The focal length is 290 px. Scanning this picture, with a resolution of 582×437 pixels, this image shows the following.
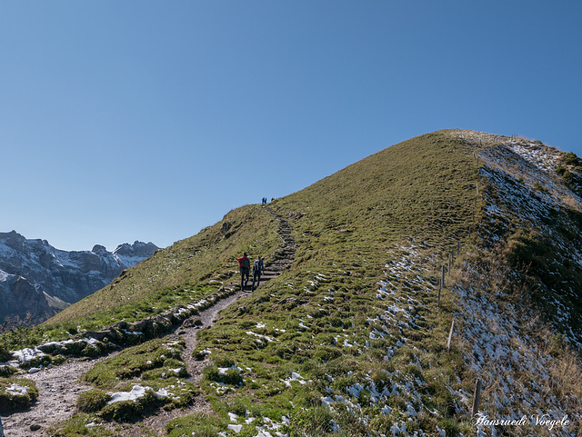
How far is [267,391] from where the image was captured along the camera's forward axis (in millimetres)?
9562

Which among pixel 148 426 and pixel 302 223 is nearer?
pixel 148 426

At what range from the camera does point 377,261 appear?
73.4 feet

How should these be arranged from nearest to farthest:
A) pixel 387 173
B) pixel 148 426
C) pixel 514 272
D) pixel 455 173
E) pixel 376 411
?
1. pixel 148 426
2. pixel 376 411
3. pixel 514 272
4. pixel 455 173
5. pixel 387 173

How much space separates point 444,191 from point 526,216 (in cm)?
862

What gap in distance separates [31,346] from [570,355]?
89.1 ft

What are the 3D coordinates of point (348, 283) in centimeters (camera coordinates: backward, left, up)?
(-1938, -381, -426)

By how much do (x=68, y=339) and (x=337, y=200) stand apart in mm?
38282

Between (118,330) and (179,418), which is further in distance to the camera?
(118,330)

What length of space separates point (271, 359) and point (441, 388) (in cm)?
653

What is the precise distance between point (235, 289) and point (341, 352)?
13.3 meters

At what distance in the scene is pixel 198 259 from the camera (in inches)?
1511

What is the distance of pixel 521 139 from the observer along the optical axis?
198 feet

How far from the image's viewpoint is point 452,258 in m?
23.7

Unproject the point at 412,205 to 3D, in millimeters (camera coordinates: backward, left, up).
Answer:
(-34625, -14319, 1502)

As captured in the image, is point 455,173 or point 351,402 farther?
point 455,173

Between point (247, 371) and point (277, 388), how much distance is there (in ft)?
5.17

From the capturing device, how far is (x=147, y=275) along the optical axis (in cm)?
3678

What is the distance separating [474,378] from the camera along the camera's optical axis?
12.3m

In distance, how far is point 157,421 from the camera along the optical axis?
796 cm

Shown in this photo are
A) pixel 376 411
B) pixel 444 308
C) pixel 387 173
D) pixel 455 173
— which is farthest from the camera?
pixel 387 173

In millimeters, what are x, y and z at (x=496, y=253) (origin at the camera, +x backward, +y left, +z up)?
(-24766, -17299, -2915)

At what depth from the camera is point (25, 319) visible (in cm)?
1467
